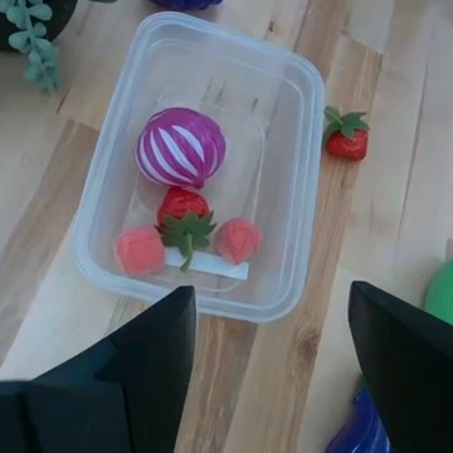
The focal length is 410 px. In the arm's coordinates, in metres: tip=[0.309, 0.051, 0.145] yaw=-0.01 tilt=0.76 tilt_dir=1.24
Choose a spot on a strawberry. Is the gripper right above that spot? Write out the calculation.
Strawberry: at (185, 206)
Spot straight below the gripper: (180, 347)
Gap right in the image ~ -0.006 m
Gap up in the image ~ 0.076 m
Image right, in the arm's axes = (cos(yaw), sin(yaw)) = (cos(-0.01), sin(-0.01)) = (1.000, -0.010)
Image up, in the arm's axes = (-sin(yaw), cos(yaw)) = (0.010, 1.000)
Move = gap right * image right + gap up * image up = -0.006 * (1.000, -0.010) + 0.076 * (0.010, 1.000) = (-0.005, 0.076) m
Target = tip + move = (0.309, 0.051) + (-0.005, 0.076) = (0.304, 0.127) m
Length of the move = sqrt((-0.005)**2 + 0.076**2) = 0.076 m
Lined up (within 0.02 m)? 0.076 >= 0.02, so no
